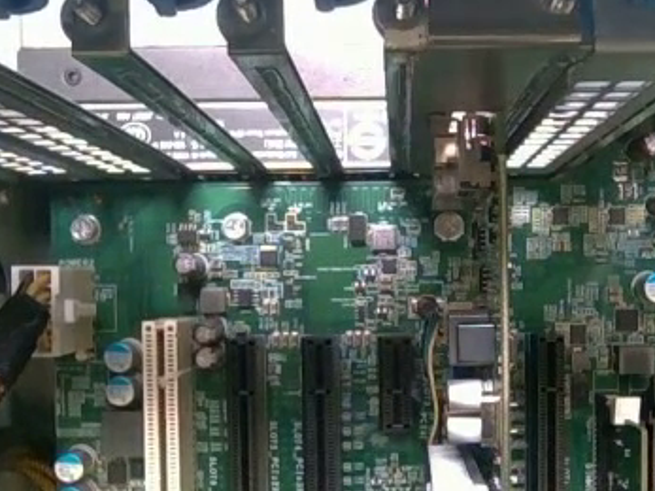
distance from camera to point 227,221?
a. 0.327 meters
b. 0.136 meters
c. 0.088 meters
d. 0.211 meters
d.
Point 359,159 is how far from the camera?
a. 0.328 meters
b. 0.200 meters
b.
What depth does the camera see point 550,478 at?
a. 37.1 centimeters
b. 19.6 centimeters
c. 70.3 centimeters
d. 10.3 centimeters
b.
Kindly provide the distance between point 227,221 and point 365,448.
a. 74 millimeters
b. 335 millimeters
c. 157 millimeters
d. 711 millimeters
a.
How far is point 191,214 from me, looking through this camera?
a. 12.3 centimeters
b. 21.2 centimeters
b.
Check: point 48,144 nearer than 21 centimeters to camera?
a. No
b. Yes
b.
